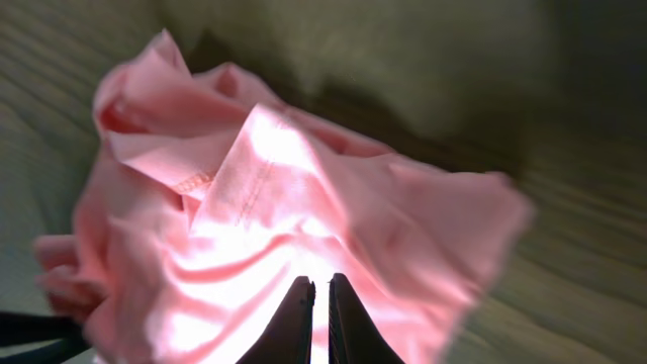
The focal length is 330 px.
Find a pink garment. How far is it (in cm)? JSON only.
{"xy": [244, 197], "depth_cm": 14.7}
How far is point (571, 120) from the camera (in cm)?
15.1
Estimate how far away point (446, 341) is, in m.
0.16
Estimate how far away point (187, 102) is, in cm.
16.4
